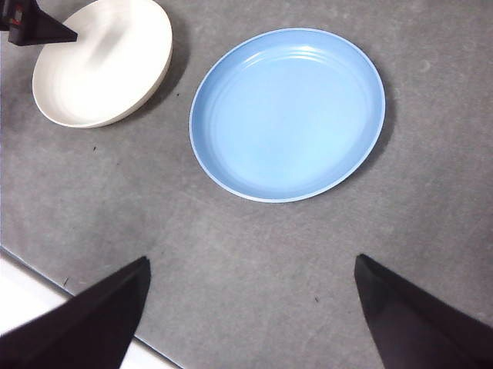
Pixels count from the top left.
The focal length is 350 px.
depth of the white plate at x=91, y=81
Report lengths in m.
That's 0.457 meters.
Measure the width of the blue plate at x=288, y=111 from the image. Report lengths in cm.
I'd say 19.8 centimeters.
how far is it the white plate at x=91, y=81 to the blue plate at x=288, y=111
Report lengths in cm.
26.9 centimeters or so.
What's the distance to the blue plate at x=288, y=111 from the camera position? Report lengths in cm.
Depth: 37.3 centimeters.
